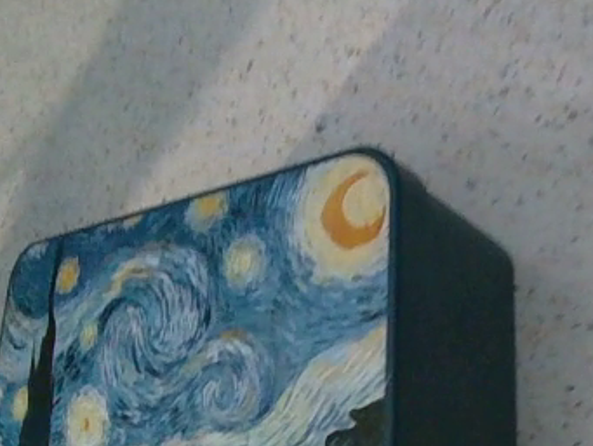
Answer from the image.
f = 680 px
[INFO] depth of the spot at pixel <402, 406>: 147 millimeters
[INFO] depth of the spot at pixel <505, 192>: 229 millimeters
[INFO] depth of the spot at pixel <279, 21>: 338 millimeters
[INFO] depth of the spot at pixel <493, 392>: 187 millimeters
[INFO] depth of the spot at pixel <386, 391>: 147 millimeters
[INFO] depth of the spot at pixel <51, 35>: 493 millimeters
